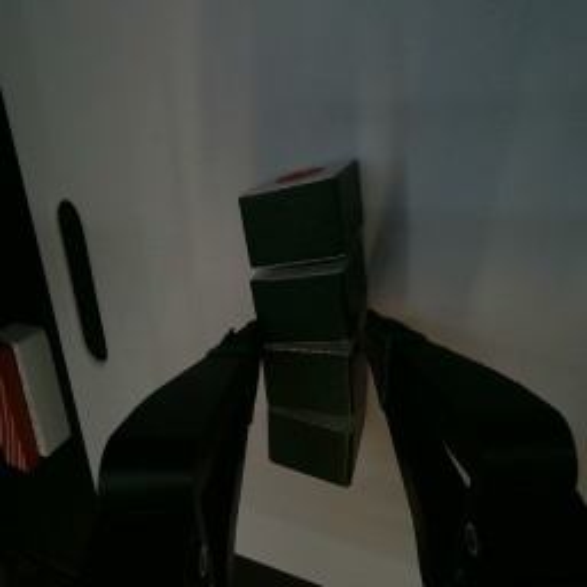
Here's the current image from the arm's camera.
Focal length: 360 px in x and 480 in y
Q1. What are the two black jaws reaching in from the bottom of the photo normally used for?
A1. Gripping and picking up objects

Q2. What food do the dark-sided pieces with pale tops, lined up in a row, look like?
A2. Sushi rolls

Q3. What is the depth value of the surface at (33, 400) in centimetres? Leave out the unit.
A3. 23.1

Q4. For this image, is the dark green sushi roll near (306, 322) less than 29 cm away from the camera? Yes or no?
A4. Yes

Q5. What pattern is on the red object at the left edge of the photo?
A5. It has thin, light stripes running across the red.

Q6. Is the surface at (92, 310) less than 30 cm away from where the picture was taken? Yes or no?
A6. Yes

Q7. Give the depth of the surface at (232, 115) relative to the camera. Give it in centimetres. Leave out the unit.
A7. 14.9

